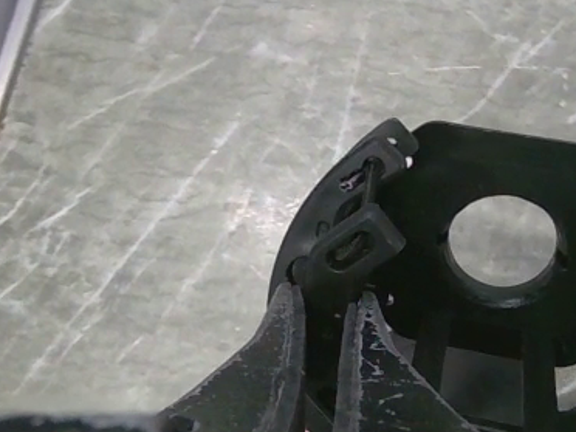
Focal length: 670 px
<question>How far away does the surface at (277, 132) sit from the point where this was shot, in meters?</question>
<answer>0.382 meters</answer>
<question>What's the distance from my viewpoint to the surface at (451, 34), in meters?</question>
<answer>0.370 meters</answer>
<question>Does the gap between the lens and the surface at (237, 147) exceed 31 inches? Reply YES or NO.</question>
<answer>NO</answer>
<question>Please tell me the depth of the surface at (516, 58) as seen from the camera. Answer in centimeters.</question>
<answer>36.3 centimeters</answer>
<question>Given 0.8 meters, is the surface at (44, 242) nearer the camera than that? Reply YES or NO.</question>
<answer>YES</answer>
